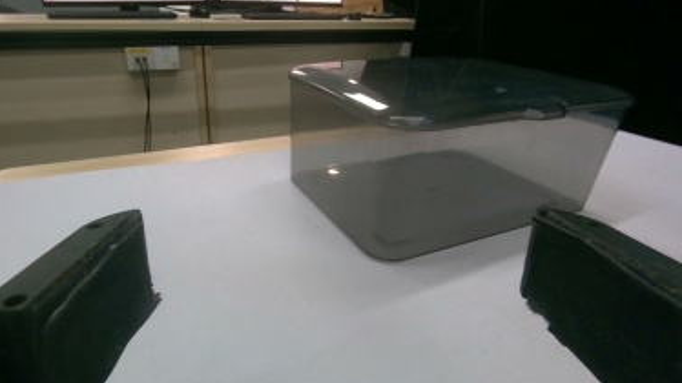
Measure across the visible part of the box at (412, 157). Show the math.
Actual size ≈ 25.2 cm
Edge pixels: (292, 160), (606, 154)
Apparent size = √((606 - 292)² + (160 - 154)²) = 314 px
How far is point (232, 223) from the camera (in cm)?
30.9
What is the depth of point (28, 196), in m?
0.340
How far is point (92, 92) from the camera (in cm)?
129.3
